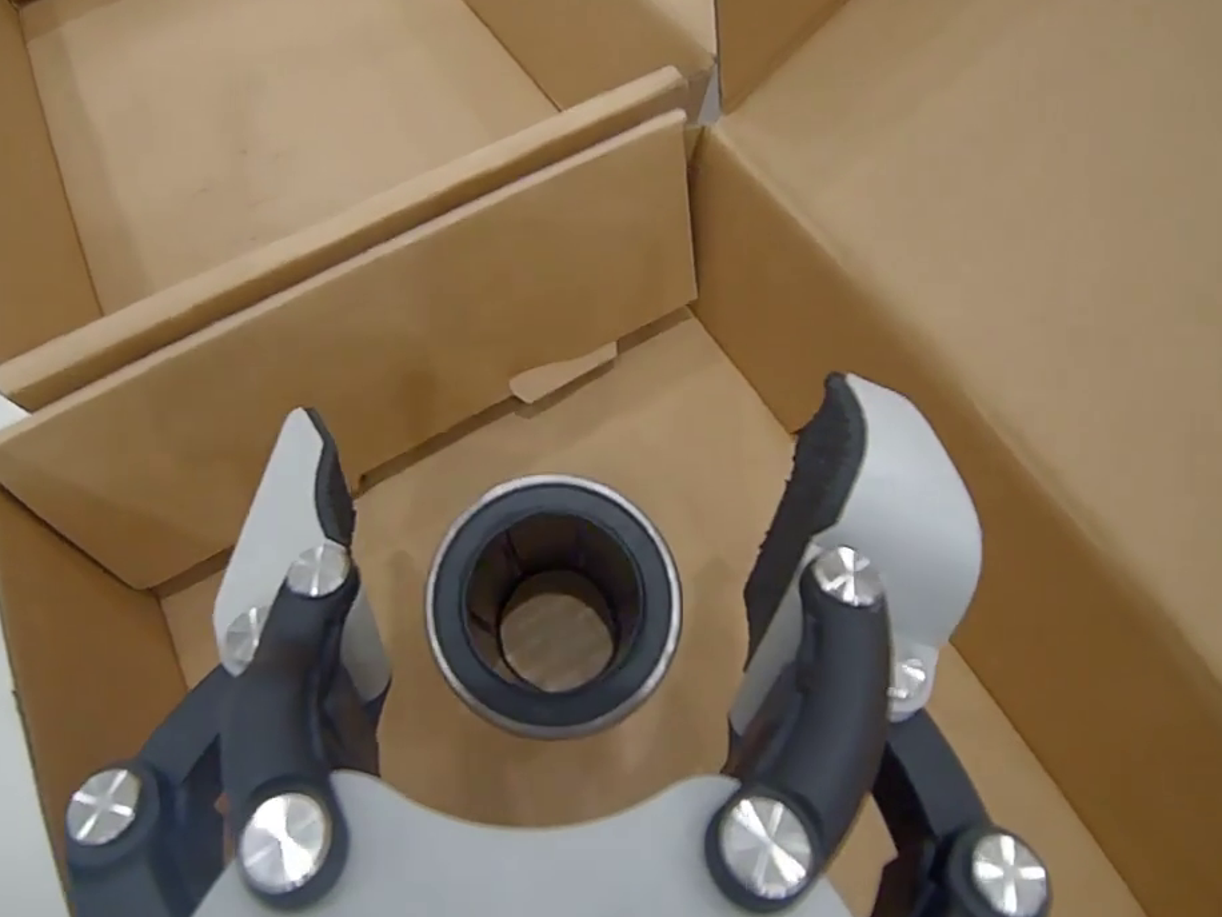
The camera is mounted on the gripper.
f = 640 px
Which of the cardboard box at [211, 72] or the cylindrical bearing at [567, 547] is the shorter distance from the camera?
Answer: The cylindrical bearing.
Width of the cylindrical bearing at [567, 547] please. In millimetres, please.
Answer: Approximately 49 mm.
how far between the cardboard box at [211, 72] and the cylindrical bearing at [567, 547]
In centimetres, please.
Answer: Approximately 28.2 cm.
